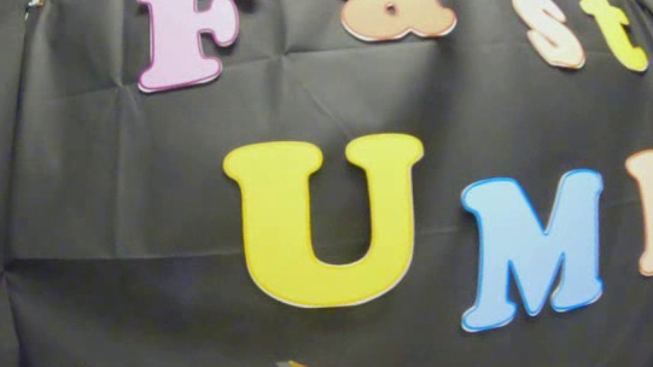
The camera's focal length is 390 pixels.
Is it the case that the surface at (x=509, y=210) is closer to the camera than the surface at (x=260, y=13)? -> yes
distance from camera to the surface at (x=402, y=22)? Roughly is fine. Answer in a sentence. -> It's 81 cm away.
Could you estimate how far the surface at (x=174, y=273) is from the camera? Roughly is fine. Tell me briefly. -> Roughly 68 cm.
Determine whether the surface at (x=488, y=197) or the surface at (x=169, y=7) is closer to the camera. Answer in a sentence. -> The surface at (x=488, y=197) is in front.
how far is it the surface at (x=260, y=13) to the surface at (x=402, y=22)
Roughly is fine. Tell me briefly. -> Estimated: 34 cm.
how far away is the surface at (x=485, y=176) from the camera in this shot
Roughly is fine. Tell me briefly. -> Looks like 73 cm.
